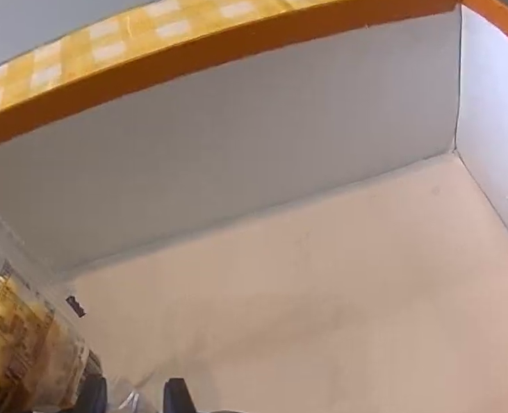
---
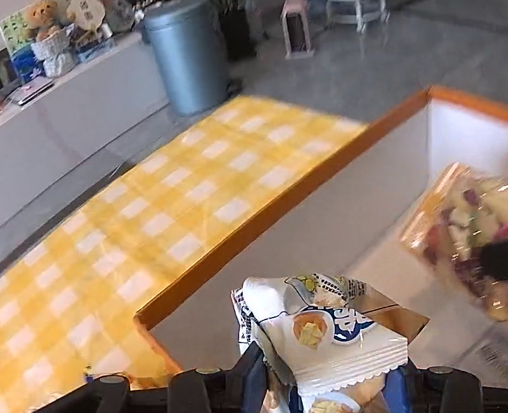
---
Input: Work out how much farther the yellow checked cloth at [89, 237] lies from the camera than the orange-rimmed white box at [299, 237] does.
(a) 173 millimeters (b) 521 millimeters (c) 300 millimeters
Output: a
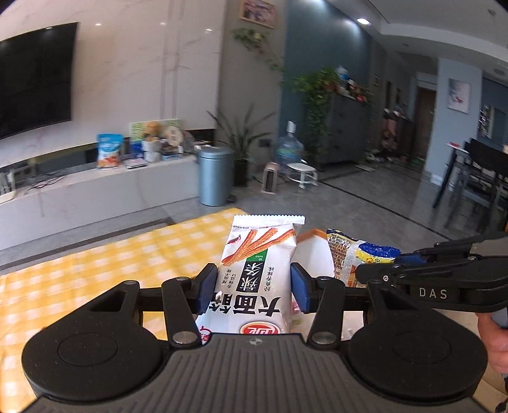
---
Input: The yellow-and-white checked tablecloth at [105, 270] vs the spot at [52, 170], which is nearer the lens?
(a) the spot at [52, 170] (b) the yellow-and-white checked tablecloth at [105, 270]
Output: b
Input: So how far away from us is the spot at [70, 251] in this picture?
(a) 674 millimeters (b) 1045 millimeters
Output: b
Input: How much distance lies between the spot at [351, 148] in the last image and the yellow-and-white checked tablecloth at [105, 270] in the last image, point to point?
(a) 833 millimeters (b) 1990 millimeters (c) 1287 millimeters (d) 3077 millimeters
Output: d
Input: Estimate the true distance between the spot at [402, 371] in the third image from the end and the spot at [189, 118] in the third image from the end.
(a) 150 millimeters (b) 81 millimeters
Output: a
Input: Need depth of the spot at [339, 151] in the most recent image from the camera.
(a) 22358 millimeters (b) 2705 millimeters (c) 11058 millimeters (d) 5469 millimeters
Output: b
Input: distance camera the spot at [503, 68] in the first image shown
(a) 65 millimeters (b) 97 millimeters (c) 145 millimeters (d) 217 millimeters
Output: d
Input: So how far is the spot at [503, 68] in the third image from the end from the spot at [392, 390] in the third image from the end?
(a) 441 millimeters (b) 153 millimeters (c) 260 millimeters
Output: b
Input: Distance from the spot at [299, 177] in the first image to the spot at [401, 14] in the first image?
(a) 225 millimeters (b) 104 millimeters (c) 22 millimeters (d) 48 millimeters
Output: b
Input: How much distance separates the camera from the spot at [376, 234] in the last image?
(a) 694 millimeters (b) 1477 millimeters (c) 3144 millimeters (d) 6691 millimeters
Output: b
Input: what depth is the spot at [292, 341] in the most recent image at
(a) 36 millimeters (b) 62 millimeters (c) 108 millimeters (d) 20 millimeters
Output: b
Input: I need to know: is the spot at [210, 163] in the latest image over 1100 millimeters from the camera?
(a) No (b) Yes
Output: b
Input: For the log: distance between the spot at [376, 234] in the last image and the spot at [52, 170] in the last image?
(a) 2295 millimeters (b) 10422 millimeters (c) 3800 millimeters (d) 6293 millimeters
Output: a
